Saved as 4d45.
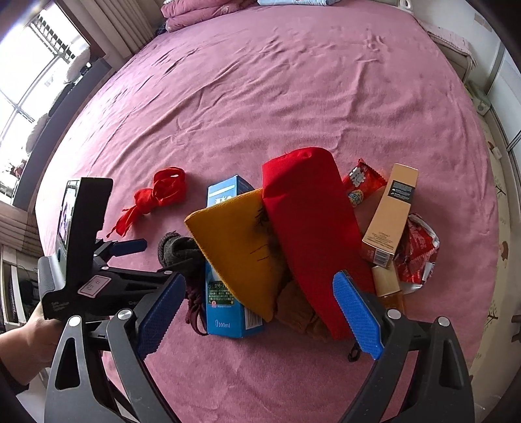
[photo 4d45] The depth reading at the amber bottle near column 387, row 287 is 17.2 cm.
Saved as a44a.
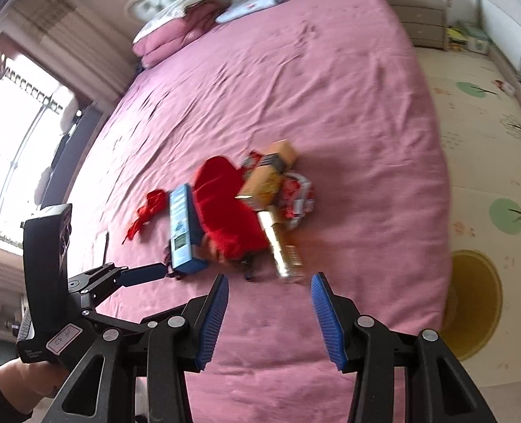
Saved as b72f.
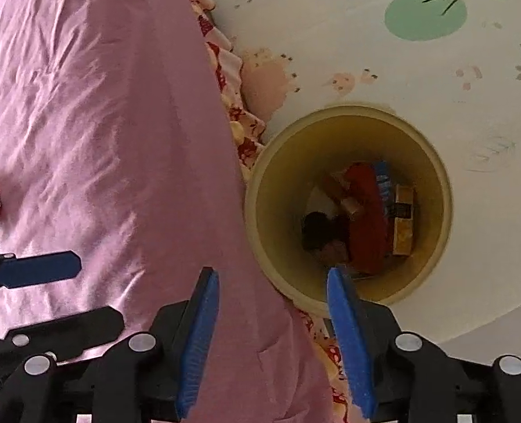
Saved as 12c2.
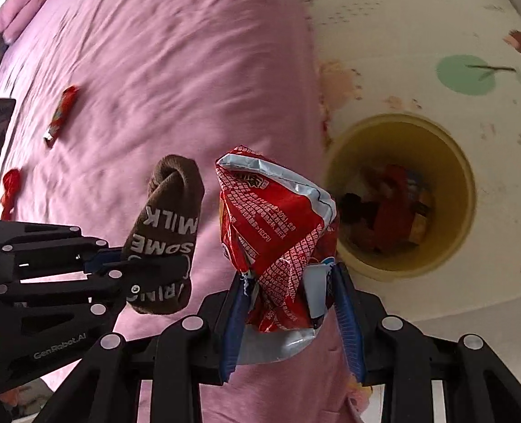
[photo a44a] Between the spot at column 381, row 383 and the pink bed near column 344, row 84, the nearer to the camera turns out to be the spot at column 381, row 383.
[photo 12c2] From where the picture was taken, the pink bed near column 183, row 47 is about 28.8 cm away.
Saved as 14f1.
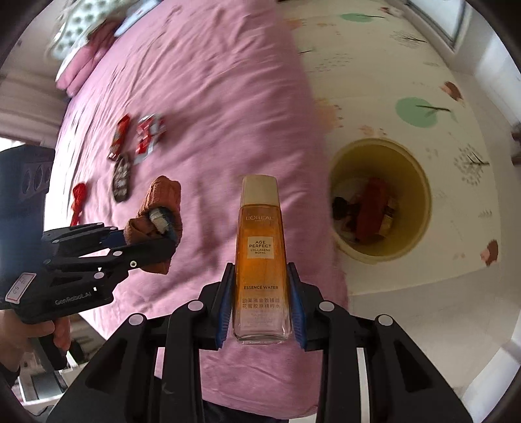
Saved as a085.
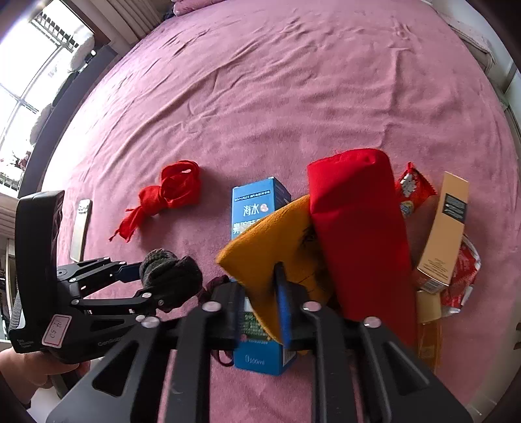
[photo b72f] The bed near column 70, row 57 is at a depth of 33.6 cm.
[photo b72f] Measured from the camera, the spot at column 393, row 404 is 6.7 cm away.
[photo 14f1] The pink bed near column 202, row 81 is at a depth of 26.5 cm.
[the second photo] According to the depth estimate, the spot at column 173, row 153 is 61.7 cm from the camera.
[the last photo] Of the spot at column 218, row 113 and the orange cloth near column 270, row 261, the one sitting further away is the spot at column 218, row 113.
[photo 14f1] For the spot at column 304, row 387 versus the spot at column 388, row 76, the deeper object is the spot at column 388, row 76.
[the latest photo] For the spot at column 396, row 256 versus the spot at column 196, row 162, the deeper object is the spot at column 196, row 162.
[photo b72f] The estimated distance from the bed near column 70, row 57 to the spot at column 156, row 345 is 37.9 cm.
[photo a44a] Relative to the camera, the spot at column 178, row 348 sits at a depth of 6.7 cm.
